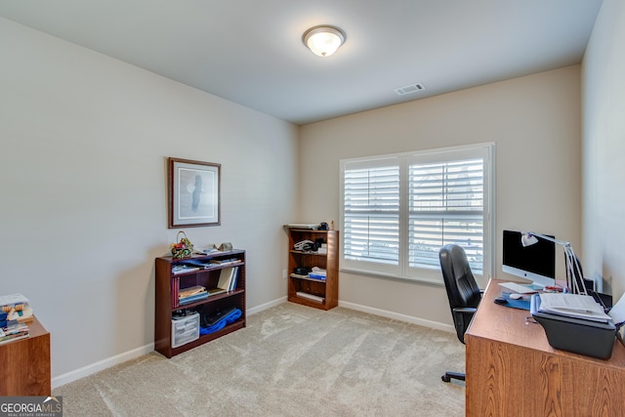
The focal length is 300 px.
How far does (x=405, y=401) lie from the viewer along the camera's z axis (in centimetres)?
209

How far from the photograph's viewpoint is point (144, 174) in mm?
2814

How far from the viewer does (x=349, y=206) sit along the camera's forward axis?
4.07 meters

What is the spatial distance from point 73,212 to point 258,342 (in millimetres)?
1995

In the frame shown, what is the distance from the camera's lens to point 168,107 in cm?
301

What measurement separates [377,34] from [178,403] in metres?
2.99

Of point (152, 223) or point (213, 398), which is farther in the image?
point (152, 223)

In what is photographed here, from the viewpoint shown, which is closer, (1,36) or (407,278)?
(1,36)

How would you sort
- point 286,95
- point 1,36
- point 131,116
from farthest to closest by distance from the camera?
point 286,95
point 131,116
point 1,36

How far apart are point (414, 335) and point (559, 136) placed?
236cm

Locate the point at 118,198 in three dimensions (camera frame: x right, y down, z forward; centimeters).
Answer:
(-171, -9, 264)

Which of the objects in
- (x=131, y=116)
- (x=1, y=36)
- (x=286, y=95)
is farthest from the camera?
(x=286, y=95)

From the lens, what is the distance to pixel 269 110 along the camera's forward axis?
155 inches

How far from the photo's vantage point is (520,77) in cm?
289

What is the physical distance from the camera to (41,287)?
2.22 meters

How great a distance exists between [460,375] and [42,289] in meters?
3.20

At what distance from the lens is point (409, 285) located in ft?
11.7

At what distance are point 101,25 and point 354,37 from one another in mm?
1845

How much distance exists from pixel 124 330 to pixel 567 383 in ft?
10.2

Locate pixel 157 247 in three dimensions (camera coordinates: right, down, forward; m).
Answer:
(-1.51, 0.38, 2.91)

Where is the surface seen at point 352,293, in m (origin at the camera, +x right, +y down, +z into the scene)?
(0.54, 1.15, 4.05)

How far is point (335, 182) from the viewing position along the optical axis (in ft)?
13.8

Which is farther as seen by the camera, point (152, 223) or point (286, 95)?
point (286, 95)
